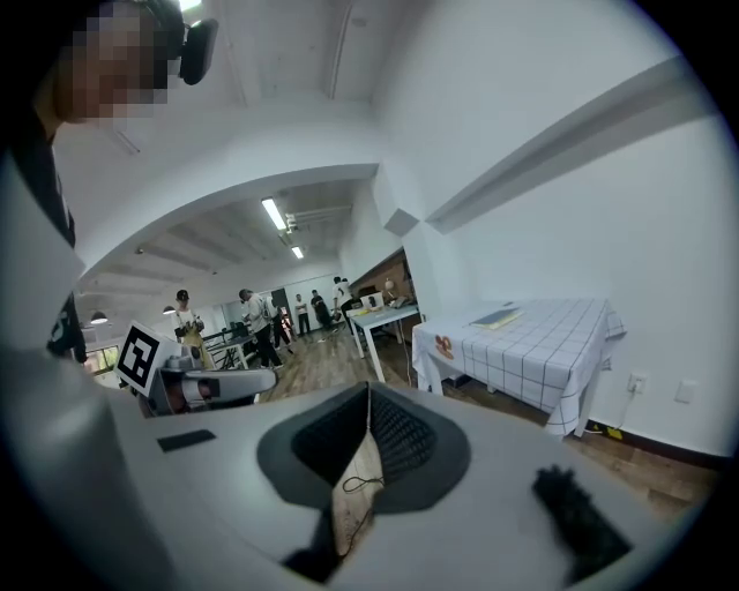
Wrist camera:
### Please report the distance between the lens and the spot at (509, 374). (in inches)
16.2

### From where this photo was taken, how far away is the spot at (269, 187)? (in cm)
131.0

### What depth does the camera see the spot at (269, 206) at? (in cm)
256.4

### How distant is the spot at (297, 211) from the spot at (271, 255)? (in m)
2.507

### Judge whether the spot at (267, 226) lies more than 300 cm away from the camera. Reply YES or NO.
YES

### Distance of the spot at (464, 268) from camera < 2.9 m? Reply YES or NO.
YES

